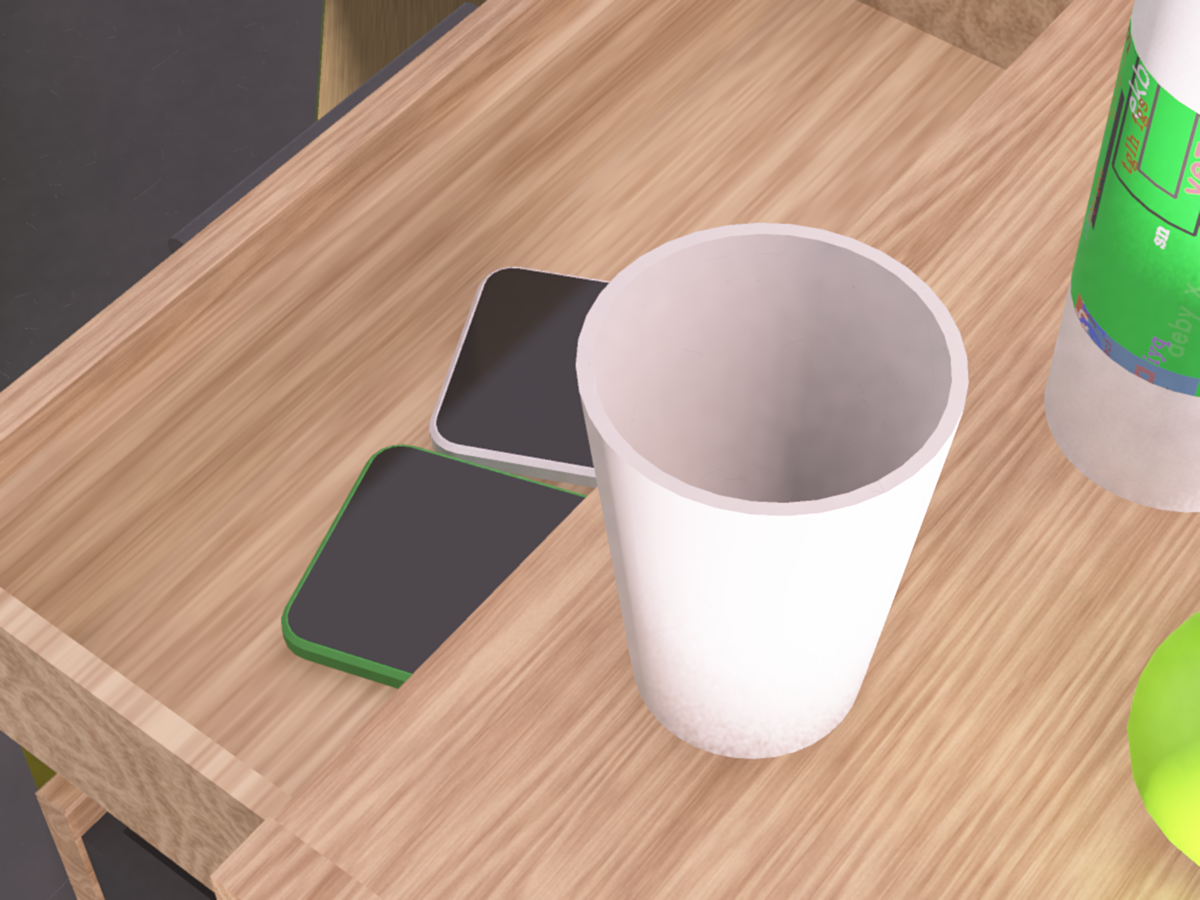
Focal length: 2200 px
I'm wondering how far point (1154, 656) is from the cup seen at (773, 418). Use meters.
0.091 metres
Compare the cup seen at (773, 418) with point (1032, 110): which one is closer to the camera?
the cup seen at (773, 418)
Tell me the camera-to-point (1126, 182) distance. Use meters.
0.451 metres
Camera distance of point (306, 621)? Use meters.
0.598 metres
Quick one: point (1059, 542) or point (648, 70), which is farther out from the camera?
point (648, 70)
